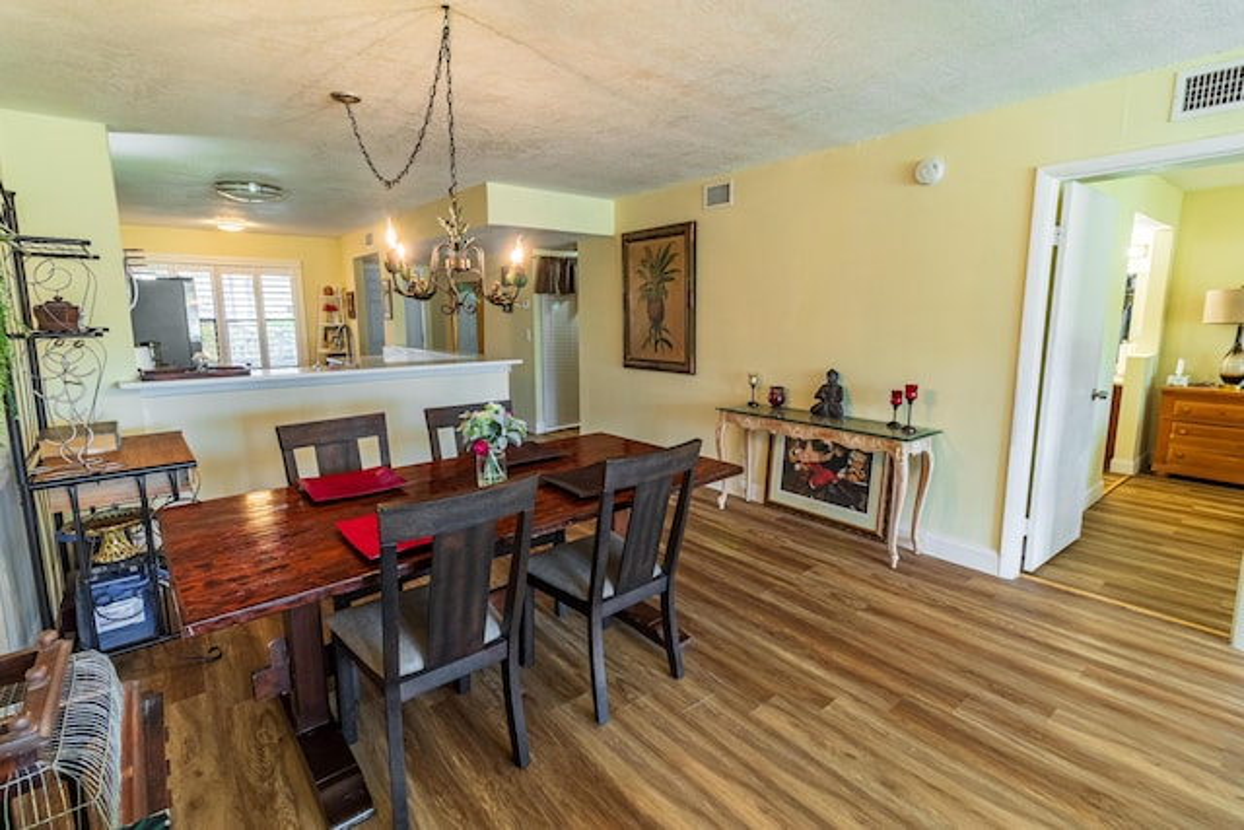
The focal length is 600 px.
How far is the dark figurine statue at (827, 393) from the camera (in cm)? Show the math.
Edge pixels: (830, 368), (830, 418)
Physical size ≈ 30.6 cm
Size in pixels = 418 - 368 = 50 px
Distance = focal length * physical size / size in pixels = 600 * 30.6 / 50 = 367.2 cm
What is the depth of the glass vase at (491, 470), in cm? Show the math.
Edge pixels: (492, 449), (492, 486)
Physical size ≈ 14.2 cm
Size in pixels = 486 - 449 = 37 px
Distance = focal length * physical size / size in pixels = 600 * 14.2 / 37 = 230.3 cm
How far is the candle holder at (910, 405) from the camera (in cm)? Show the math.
Edge pixels: (911, 383), (909, 434)
Physical size ≈ 28.5 cm
Size in pixels = sqrt((911 - 909)^2 + (434 - 383)^2) = 51 px
Distance = focal length * physical size / size in pixels = 600 * 28.5 / 51 = 335.3 cm
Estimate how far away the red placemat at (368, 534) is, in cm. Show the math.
Edge pixels: (336, 525), (431, 540)
Physical size ≈ 29.2 cm
Size in pixels = sqrt((431 - 336)^2 + (540 - 525)^2) = 96 px
Distance = focal length * physical size / size in pixels = 600 * 29.2 / 96 = 182.5 cm
